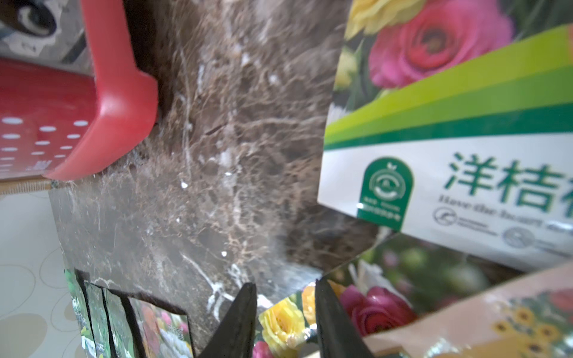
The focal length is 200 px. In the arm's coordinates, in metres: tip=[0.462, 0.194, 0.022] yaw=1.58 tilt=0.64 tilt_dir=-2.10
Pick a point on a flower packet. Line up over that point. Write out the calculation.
Flower packet: at (164, 327)
Going straight down, the gripper lands at: (298, 278)
Error right in the image ≈ -0.149 m
Error up in the image ≈ -0.104 m
Image right, in the arm's axes = (cos(yaw), sin(yaw)) = (cos(1.58), sin(1.58)) = (-0.009, 1.000)
Image up, in the arm's axes = (-sin(yaw), cos(yaw)) = (-1.000, -0.009)
Move = error right × image right + error up × image up = -0.149 × (-0.009, 1.000) + (-0.104) × (-1.000, -0.009) = (0.105, -0.148) m
Goal = tip + move = (0.462, 0.194) + (0.105, -0.148) = (0.567, 0.046) m
Length of the move = √(0.105² + (-0.148)²) = 0.181 m
Already lined up (within 0.02 m)? 0.181 ≥ 0.02, so no
